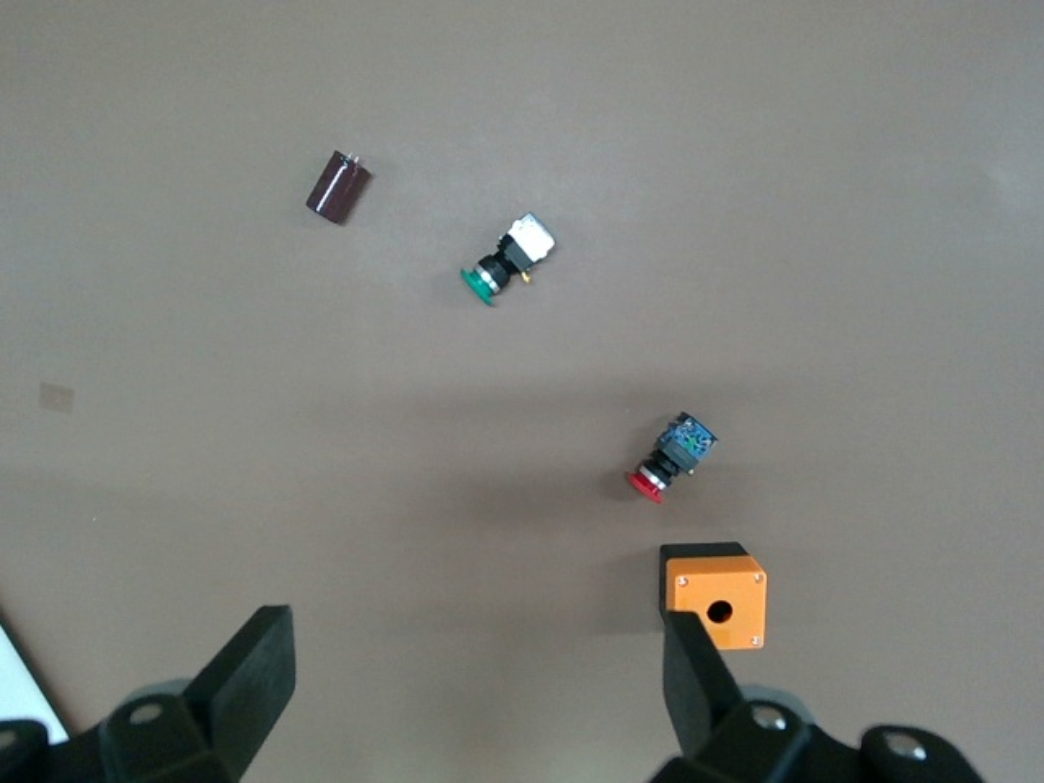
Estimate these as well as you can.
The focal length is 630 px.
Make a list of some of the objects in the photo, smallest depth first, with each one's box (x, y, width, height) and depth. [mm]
- dark brown capacitor: [307, 150, 65, 73]; 505 mm
- orange control box: [661, 542, 107, 107]; 523 mm

